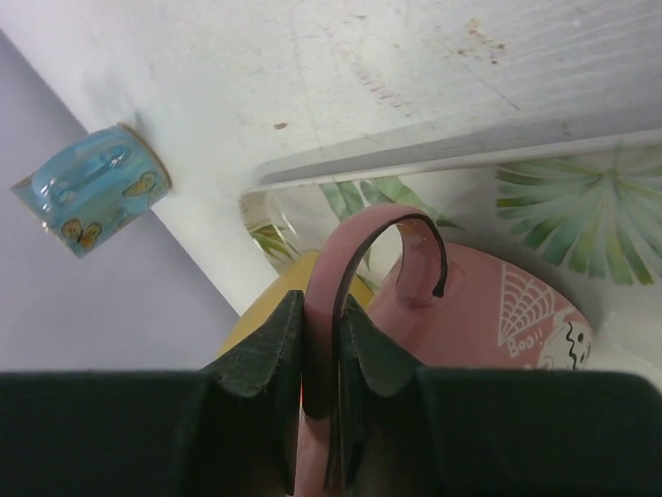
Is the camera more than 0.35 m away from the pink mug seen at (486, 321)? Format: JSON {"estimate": false}
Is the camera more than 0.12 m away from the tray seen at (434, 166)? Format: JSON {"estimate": true}
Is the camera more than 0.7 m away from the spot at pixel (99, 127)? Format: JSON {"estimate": false}
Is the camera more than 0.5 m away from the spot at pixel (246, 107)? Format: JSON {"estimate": false}
